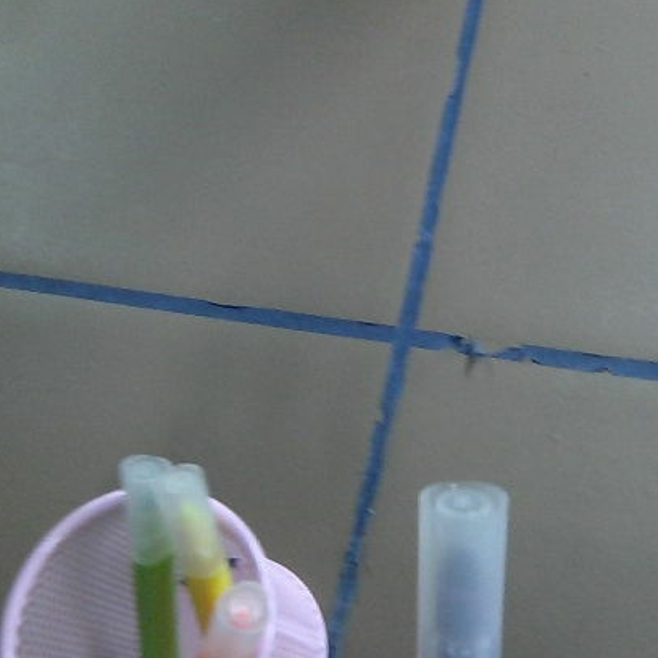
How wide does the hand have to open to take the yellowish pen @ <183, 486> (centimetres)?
1.4
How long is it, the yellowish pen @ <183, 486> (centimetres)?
4.7
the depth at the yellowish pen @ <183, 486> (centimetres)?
23.6
